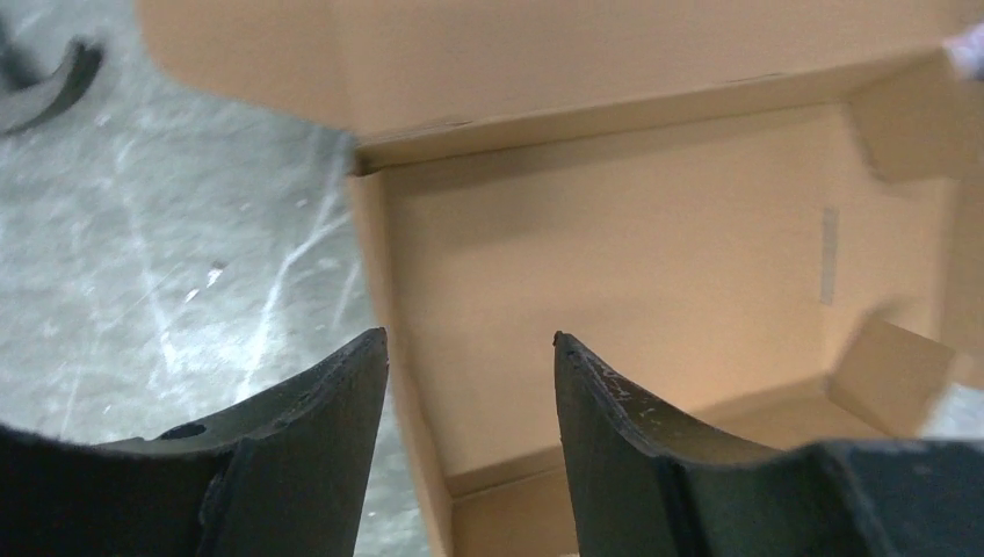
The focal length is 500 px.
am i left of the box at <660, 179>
Yes
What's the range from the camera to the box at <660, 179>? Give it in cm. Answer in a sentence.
The camera is 25.8 cm from the box at <660, 179>.
